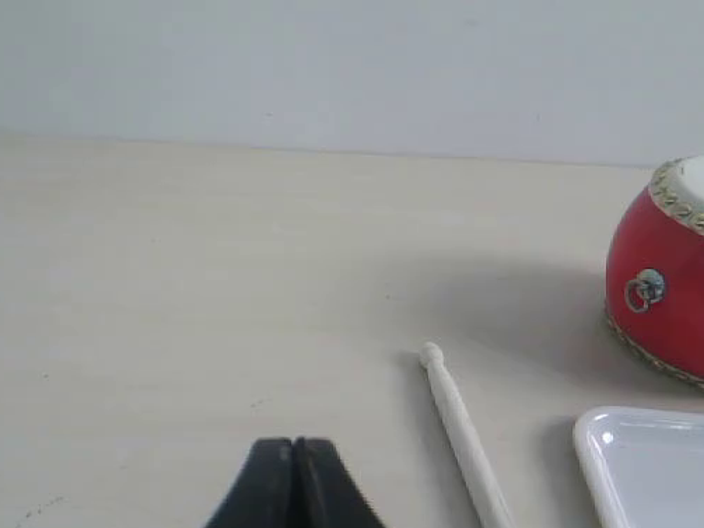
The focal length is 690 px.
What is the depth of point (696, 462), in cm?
36.8
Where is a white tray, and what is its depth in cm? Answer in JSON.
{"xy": [664, 472], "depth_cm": 36.0}
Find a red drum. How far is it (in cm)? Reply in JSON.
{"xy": [676, 252], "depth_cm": 39.4}
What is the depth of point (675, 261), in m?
0.395
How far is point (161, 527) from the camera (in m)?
0.318
